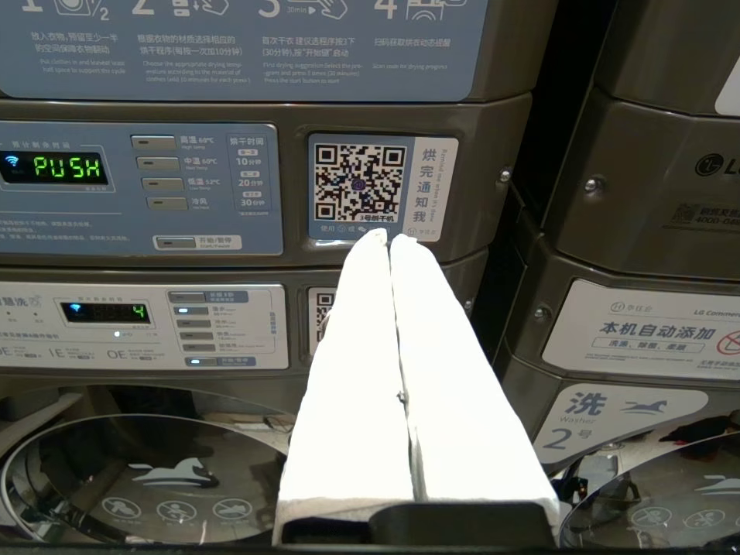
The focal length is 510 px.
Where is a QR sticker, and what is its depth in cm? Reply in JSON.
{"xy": [357, 169], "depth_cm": 34.4}
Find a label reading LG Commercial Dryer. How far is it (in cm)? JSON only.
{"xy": [628, 331], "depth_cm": 44.8}
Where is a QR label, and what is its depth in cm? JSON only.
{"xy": [319, 295], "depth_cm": 42.2}
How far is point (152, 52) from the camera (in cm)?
28.6
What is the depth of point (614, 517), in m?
0.707
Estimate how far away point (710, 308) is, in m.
0.425
